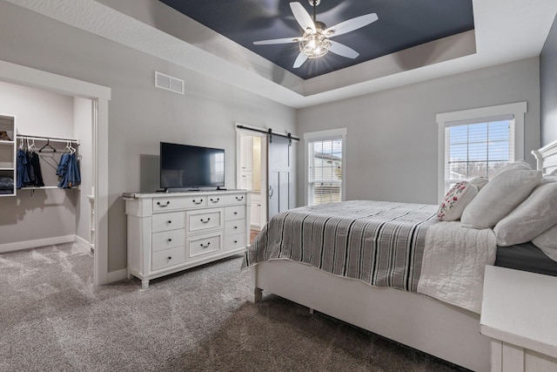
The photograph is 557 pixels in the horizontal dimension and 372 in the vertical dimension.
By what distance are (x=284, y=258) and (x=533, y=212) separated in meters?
1.58

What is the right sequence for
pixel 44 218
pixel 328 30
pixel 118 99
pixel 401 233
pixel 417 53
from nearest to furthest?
pixel 401 233 < pixel 328 30 < pixel 118 99 < pixel 417 53 < pixel 44 218

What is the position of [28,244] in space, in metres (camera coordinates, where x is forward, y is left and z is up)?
(4.14, 3.91, -0.91)

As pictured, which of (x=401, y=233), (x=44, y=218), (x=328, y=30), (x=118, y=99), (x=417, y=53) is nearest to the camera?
(x=401, y=233)

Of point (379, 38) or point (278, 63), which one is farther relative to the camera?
point (278, 63)

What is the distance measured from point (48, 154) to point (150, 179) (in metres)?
2.51

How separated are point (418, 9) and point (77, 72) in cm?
360

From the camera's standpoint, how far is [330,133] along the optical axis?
16.6ft

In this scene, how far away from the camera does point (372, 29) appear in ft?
10.5

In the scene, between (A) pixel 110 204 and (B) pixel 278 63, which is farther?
(B) pixel 278 63

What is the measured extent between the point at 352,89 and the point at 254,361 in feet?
13.3

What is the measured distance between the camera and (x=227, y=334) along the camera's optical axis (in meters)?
1.92

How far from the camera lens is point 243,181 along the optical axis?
5.84 m

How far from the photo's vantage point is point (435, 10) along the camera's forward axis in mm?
2816

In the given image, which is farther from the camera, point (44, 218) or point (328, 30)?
point (44, 218)

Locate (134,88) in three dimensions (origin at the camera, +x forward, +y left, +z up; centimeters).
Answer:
(312, 169, 114)

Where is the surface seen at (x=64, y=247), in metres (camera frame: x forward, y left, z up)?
(4.23, 3.40, -0.98)

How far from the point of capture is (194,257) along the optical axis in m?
3.21

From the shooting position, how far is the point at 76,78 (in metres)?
2.68

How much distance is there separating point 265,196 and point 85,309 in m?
3.13

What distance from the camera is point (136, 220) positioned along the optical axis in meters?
2.86

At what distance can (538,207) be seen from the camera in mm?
1251

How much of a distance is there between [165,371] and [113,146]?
7.79 feet
